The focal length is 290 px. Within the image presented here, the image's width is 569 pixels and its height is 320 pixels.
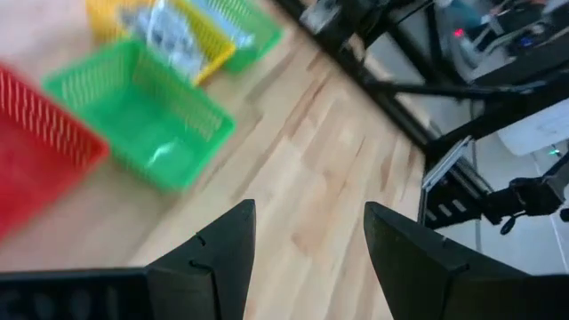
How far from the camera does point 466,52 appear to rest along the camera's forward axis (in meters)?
0.948

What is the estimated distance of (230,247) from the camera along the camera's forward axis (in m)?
0.071

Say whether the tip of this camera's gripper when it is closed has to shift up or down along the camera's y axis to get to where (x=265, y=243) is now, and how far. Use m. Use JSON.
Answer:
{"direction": "down", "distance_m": 0.082}

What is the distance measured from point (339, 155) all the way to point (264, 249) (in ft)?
0.775

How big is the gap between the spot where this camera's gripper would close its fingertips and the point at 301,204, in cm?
31.5

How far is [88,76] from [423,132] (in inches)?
27.01

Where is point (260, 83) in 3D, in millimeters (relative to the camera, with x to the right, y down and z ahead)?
(-45, -133, 482)

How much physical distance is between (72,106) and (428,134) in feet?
2.328

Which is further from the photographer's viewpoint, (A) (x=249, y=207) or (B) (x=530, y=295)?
(A) (x=249, y=207)

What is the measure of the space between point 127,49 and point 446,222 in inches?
33.16

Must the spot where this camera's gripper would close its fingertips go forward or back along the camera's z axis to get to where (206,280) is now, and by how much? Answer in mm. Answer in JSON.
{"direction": "back", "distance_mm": 52}

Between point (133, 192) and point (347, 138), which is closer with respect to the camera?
point (133, 192)

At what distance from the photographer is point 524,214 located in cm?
69.4

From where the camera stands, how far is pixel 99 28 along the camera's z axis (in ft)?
1.091

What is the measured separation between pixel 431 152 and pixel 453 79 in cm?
29.0

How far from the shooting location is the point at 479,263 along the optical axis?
0.206ft

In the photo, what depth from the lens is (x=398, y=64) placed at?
84.1cm

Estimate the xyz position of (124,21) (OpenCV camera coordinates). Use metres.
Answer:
(-0.191, -0.166, 0.336)

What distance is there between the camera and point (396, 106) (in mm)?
686

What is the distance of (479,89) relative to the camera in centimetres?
57.1

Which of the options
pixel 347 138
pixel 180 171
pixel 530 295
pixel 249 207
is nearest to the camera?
pixel 530 295

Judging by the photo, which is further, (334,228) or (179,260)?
(334,228)

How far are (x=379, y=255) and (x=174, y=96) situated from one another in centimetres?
31.5

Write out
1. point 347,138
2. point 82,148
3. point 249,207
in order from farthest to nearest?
1. point 347,138
2. point 82,148
3. point 249,207

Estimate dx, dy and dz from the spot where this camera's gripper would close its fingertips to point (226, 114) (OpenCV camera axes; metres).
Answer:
(-0.081, -0.075, 0.226)

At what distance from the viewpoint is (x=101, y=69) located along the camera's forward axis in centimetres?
30.1

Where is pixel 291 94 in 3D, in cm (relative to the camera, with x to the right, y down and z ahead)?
(0.8, -12.2, 51.6)
